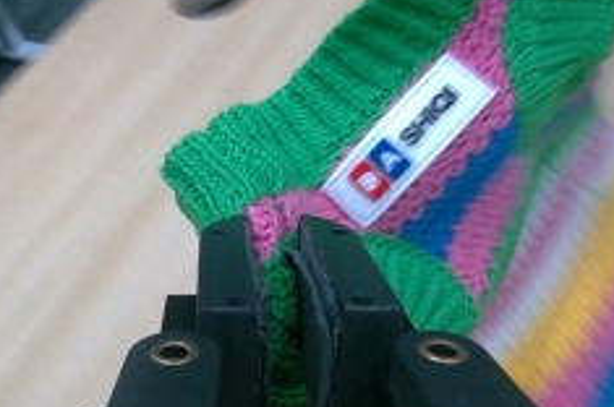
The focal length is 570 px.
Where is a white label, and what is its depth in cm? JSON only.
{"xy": [445, 97], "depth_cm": 13.0}
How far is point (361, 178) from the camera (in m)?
0.120
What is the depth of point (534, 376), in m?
0.165
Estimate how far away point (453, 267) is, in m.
0.123
